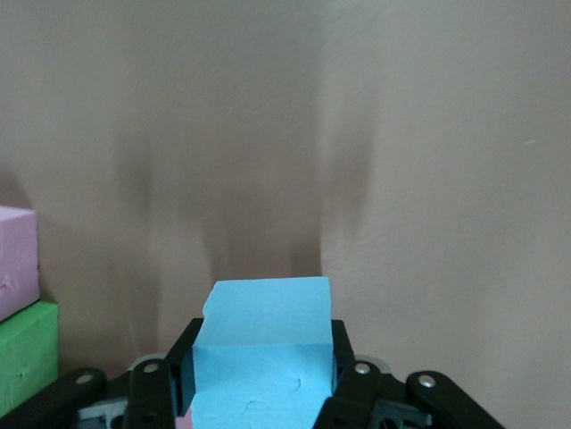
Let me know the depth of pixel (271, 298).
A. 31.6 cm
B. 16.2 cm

B

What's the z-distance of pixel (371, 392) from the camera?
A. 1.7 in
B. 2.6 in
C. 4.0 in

C

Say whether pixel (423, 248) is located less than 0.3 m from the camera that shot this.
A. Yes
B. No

A

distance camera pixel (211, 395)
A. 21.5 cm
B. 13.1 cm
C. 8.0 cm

B

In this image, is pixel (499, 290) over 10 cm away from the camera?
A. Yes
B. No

A

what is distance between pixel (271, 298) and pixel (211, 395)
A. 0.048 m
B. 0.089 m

A

